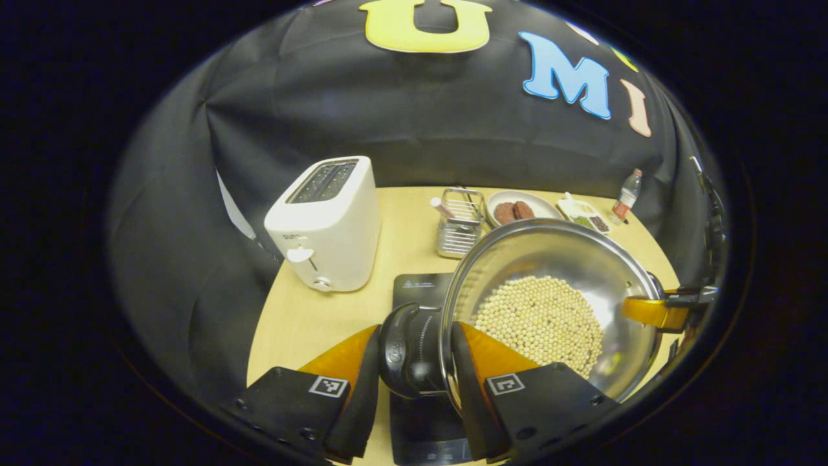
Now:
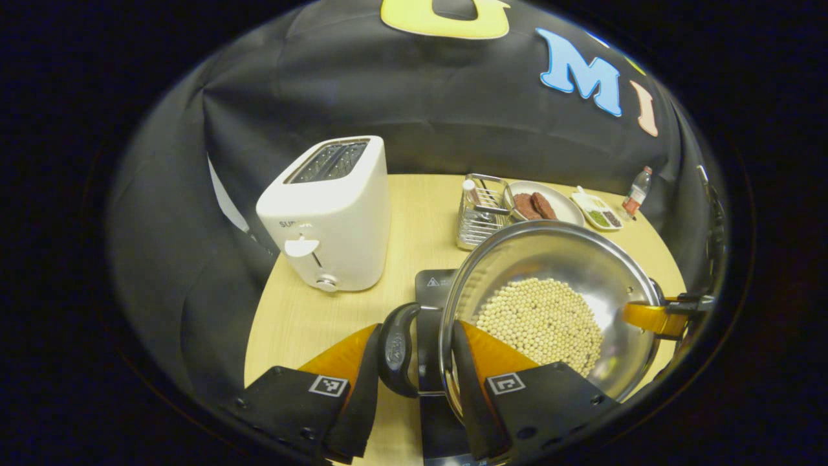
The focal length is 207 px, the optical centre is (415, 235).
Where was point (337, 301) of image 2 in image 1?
[331, 301]
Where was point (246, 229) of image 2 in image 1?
[253, 237]
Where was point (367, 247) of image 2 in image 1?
[355, 254]
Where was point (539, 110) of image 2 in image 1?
[522, 120]
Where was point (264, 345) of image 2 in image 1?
[267, 344]
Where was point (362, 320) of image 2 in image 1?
[354, 318]
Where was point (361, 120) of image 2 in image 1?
[353, 139]
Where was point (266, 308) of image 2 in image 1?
[270, 307]
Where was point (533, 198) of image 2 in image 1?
[515, 207]
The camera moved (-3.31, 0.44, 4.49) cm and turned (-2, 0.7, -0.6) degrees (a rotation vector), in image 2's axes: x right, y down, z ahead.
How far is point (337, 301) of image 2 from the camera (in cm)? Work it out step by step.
Same point in image 1: (331, 301)
Lens distortion: too large to triangulate
Depth by eye ≈ 28.7 cm
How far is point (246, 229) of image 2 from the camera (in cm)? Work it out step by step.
Same point in image 1: (253, 237)
Lens distortion: too large to triangulate
Depth by eye ≈ 58.4 cm
